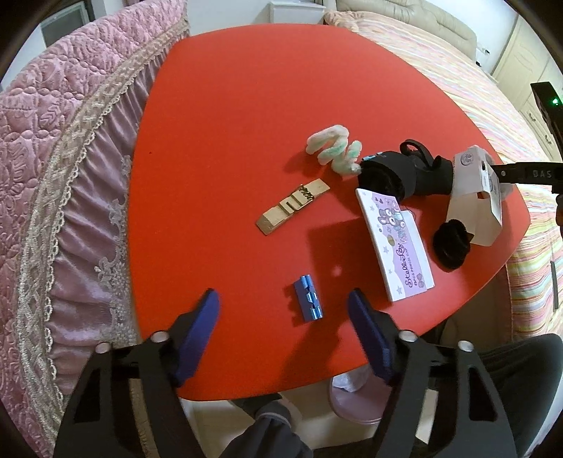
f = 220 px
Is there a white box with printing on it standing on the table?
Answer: Yes
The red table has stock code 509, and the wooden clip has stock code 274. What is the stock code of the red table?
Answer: 509
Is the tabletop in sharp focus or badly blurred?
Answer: In sharp focus
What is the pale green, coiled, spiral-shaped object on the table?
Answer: A spiral hair tie
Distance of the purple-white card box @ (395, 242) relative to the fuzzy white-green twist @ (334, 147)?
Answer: 7.8 centimetres
